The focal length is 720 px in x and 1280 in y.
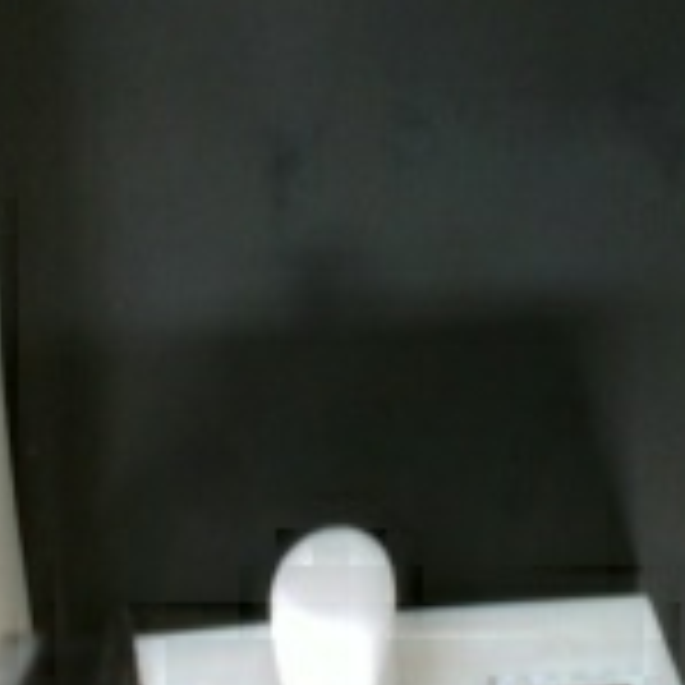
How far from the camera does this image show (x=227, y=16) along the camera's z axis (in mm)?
124

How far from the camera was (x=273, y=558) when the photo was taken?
0.14 metres

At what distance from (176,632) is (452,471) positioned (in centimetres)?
5.7

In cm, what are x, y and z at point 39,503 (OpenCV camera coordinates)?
(-5.7, 1.7, 14.3)

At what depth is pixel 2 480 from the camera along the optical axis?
0.14m

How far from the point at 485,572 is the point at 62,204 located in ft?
0.28

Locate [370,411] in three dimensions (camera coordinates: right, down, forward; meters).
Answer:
(0.005, 0.007, 0.135)

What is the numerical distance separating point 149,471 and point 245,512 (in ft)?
0.06

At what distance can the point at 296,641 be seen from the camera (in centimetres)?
10.8

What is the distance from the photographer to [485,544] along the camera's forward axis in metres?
0.14

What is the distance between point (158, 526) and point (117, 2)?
5.5cm

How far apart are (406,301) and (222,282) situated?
33 mm

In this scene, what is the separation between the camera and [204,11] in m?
0.12

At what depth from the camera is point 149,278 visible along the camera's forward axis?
0.13 m

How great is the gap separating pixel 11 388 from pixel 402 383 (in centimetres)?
7.2

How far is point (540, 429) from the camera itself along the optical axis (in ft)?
0.44

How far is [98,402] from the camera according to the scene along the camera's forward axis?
5.44 inches

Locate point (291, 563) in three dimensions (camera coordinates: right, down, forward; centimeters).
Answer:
(-0.8, 1.9, 11.4)
